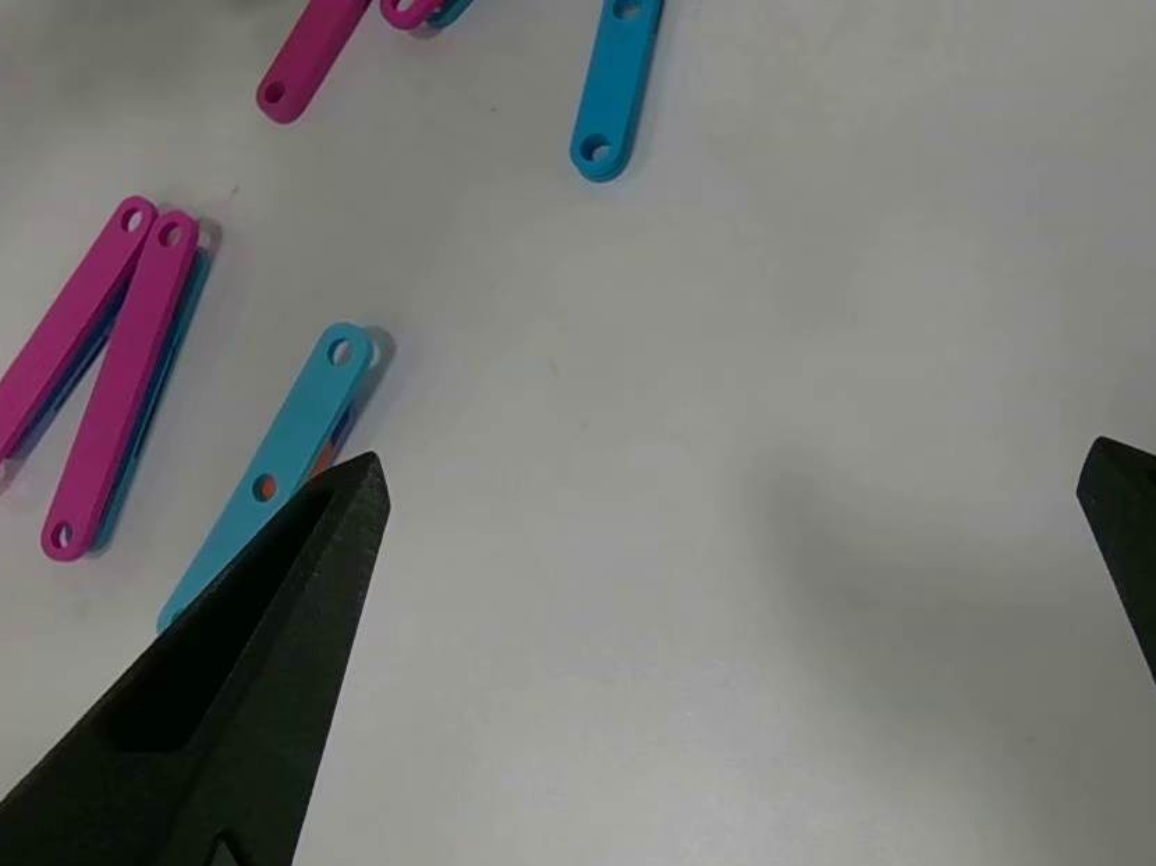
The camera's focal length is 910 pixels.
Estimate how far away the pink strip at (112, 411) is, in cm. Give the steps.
True size ≈ 12.8 cm
Opposite edges: (61, 560), (182, 213)
Size in the image = √((182 − 61)² + (560 − 213)²) = 367 px
Depth = focal length × true size / size in the image = 910 × 12.8 / 367 = 31.7 cm
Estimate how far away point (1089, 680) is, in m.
0.225
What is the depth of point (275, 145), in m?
0.330
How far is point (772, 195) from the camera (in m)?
0.274
